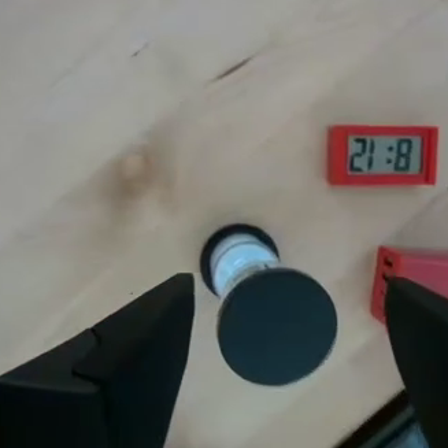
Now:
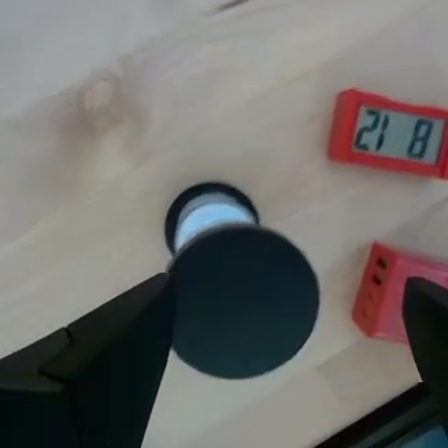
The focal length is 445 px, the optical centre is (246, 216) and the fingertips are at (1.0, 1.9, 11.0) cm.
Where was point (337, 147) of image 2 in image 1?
[334, 173]
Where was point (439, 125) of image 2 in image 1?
[417, 140]
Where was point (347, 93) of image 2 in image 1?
[334, 129]
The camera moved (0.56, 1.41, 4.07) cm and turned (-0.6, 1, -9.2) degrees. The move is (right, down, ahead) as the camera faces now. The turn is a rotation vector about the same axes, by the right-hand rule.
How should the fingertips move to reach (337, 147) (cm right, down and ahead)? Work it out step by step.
In image 1: (334, 173)
Lens distortion: small
Without the rotation = (334, 173) rotated by (0.6, -1, 9.2) degrees = (332, 182)
Parallax in y = 182 - 147 = 35 px
Pixels from centre = 182 - 216 = -34 px
Depth = (focal length * move down - pixels from centre * move ahead) / parallax = (445 * 1.41 - (-34) * 4.07) / 35 = (627.45 - (-138.38)) / 35 = 765.83 / 35 = 21.9 cm
Right of the camera = (x - centre x) * depth / focal length = (337 - 246) * 21.9 / 445 = 4.5 cm
Down from the camera = (y - centre y) * depth / focal length = (147 - 216) * 21.9 / 445 = -3.4 cm
Offset = (right, down, depth) - fingertips = (4.5, -3.4, 21.9) - (1.0, 1.9, 11.0) = (3.5, -5.3, 10.9) cm
If I closed now, would that point be between the fingertips? no
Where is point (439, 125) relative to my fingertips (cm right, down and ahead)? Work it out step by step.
In image 1: (417, 140)
Lens distortion: small
Without the rotation = (417, 140) rotated by (0.6, -1, 9.2) degrees = (419, 163)
Parallax in y = 163 - 125 = 38 px
Pixels from centre = 163 - 216 = -53 px
Depth = (focal length * move down - pixels from centre * move ahead) / parallax = (445 * 1.41 - (-53) * 4.07) / 38 = (627.45 - (-215.71)) / 38 = 843.16 / 38 = 22.2 cm
Right of the camera = (x - centre x) * depth / focal length = (439 - 246) * 22.2 / 445 = 9.6 cm
Down from the camera = (y - centre y) * depth / focal length = (125 - 216) * 22.2 / 445 = -4.5 cm
Offset = (right, down, depth) - fingertips = (9.6, -4.5, 22.2) - (1.0, 1.9, 11.0) = (8.6, -6.4, 11.2) cm
If I closed now, would that point be between the fingertips? no
